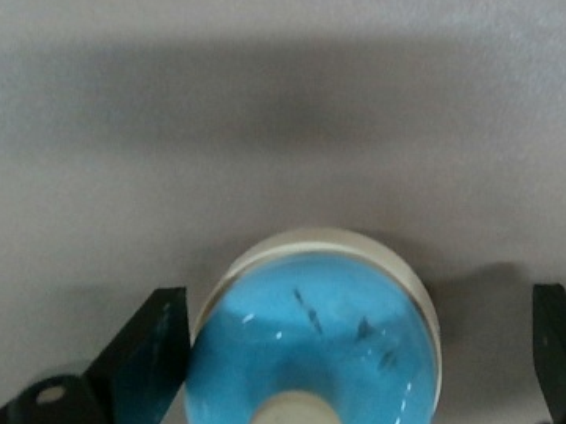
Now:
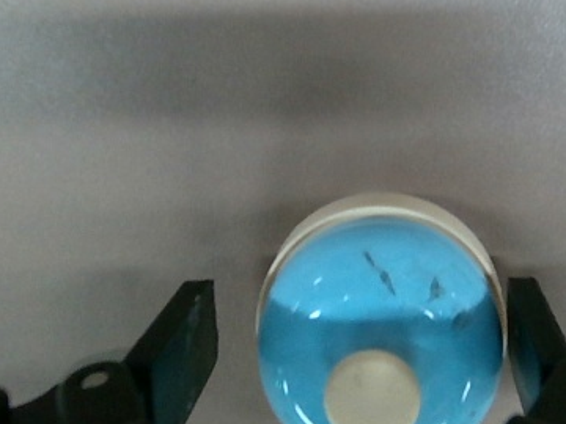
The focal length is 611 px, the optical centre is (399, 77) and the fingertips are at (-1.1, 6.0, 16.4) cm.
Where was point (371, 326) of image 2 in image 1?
[296, 365]
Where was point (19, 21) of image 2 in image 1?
out of view
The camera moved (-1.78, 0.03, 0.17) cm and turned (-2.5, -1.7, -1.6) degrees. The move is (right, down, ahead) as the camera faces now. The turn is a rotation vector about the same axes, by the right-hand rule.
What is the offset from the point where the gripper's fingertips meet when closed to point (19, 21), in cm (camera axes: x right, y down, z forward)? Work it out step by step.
Same point in image 1: out of view, so can't triangulate
Estimated depth ≈ 16.1 cm
Right of the camera = (x − centre x) × depth / focal length = (19 − 399) × 16.1 / 611 = -10.0 cm
Down from the camera = (y − centre y) × depth / focal length = (21 − 77) × 16.1 / 611 = -1.5 cm
Offset = (right, down, depth) − fingertips = (-10.0, -1.5, 16.1) − (-1.1, 6.0, 16.4) = (-8.9, -7.5, -0.3) cm
Would closing now pinch that exact spot? no
